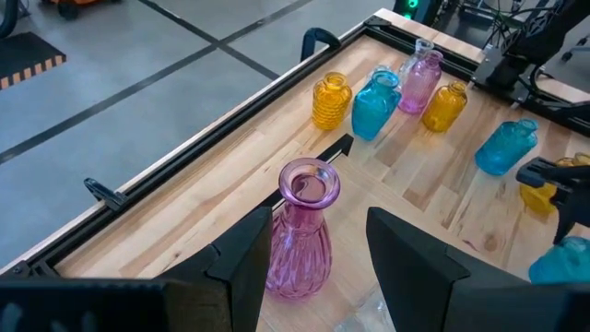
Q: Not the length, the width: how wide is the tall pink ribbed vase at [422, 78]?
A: 6.0 centimetres
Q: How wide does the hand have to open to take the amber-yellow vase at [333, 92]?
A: 6.6 centimetres
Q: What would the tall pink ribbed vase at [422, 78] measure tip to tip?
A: 13.2 centimetres
